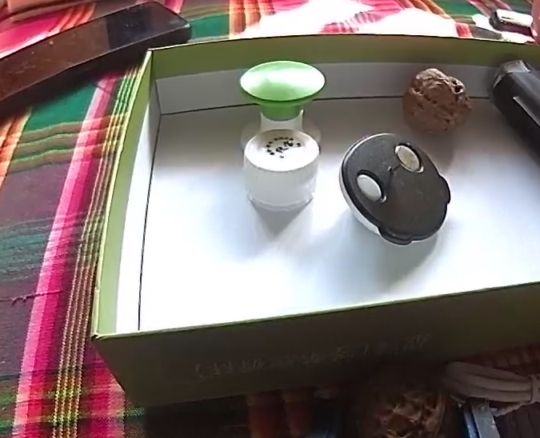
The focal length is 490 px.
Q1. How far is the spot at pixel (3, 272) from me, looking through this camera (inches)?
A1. about 6.7 in

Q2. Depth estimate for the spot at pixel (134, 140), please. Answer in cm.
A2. about 17.0 cm

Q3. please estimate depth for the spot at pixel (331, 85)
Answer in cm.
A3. about 22.3 cm

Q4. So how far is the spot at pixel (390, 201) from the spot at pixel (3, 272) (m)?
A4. about 0.144 m

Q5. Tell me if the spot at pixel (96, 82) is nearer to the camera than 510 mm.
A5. yes

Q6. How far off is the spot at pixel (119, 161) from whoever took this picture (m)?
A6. about 0.147 m

